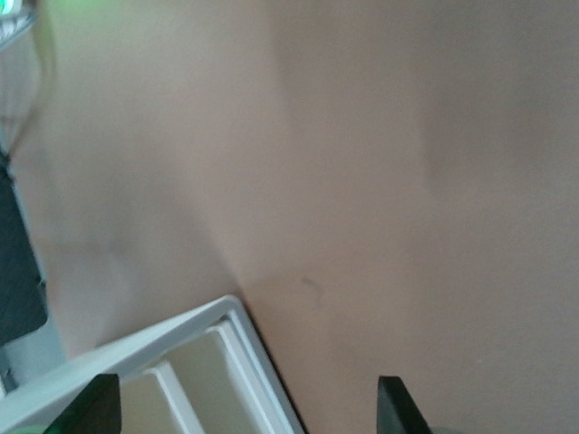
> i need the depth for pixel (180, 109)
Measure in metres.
0.361 metres.
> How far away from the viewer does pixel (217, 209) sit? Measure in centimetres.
36.6 centimetres.
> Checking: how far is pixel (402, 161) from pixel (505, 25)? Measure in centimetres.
8.3 centimetres.
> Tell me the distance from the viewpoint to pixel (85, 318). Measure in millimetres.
588 millimetres.
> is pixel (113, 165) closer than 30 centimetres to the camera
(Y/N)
N.
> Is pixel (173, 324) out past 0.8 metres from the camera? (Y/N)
N.
